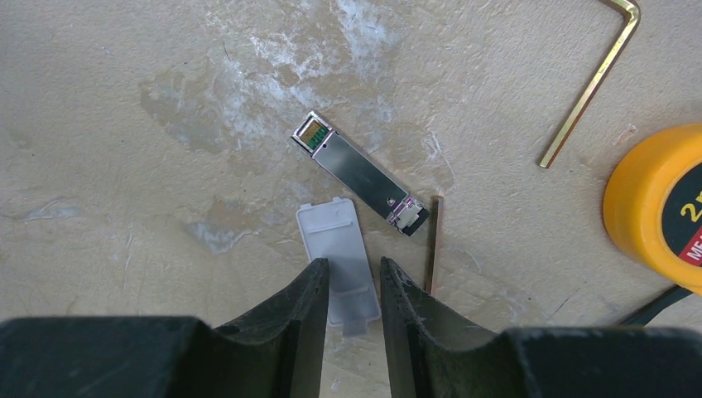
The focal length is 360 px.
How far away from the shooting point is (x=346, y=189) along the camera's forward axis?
14.4 centimetres

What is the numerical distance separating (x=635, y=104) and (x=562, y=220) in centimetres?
4.9

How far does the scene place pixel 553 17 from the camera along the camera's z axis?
0.407ft

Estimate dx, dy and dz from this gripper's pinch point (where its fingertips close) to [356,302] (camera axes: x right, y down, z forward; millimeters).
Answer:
(1, 17, 8)

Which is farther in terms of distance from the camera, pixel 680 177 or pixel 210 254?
pixel 210 254

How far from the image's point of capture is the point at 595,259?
0.147 m

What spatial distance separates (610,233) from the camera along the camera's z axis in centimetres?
14.0

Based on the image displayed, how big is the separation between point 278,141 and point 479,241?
0.090 metres

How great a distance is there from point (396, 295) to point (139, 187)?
0.384ft

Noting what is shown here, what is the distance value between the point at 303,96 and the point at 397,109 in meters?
0.036

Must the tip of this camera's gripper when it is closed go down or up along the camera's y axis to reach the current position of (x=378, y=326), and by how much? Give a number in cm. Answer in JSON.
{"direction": "down", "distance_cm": 2.9}

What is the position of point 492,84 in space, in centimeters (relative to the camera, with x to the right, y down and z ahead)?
(4.9, -4.3, 13.1)

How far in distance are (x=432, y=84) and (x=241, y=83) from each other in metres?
0.071

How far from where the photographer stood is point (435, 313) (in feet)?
0.282

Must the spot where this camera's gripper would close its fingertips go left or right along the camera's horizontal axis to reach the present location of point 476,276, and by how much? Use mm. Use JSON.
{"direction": "right", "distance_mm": 52}

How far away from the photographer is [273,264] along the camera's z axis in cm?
15.5

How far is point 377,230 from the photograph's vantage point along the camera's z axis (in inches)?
5.83

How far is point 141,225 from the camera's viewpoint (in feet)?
0.502

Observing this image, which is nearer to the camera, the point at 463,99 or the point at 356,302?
the point at 463,99

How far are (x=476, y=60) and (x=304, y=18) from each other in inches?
2.51

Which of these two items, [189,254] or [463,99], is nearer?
[463,99]

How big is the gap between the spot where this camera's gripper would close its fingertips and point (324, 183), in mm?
36

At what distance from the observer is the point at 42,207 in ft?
0.501

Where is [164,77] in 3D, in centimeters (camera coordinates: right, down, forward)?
(-7.4, -4.8, 13.6)

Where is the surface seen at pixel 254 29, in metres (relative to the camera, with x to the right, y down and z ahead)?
(-0.037, -0.063, 0.130)
